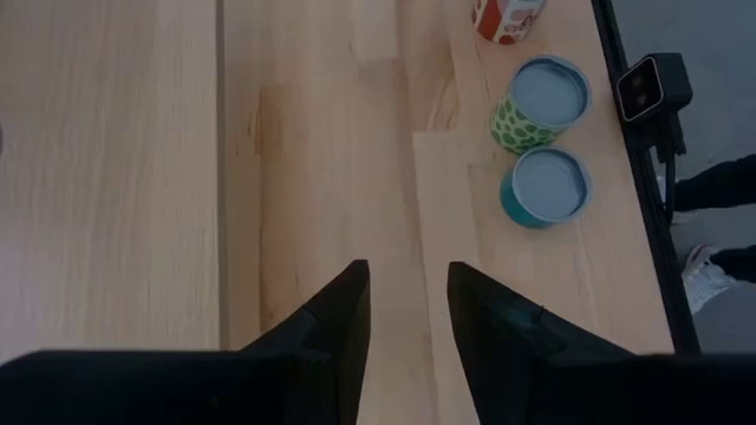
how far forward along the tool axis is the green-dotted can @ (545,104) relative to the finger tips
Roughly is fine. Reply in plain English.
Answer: Looking down the gripper's axis, the fingertips are behind the green-dotted can @ (545,104) by 217 millimeters.
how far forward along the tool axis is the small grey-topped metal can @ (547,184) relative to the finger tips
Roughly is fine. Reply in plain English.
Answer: Looking down the gripper's axis, the fingertips are behind the small grey-topped metal can @ (547,184) by 203 millimeters.
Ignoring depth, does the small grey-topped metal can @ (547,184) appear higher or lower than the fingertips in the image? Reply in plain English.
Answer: The small grey-topped metal can @ (547,184) is higher in the image.
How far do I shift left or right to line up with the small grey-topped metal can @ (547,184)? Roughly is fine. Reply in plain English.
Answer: The lateral move that lines the hand up with the small grey-topped metal can @ (547,184) is 124 millimeters right.
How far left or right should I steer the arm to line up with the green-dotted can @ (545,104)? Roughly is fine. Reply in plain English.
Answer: For the fingers to line up with the green-dotted can @ (545,104), the hand should shift 119 millimeters right.
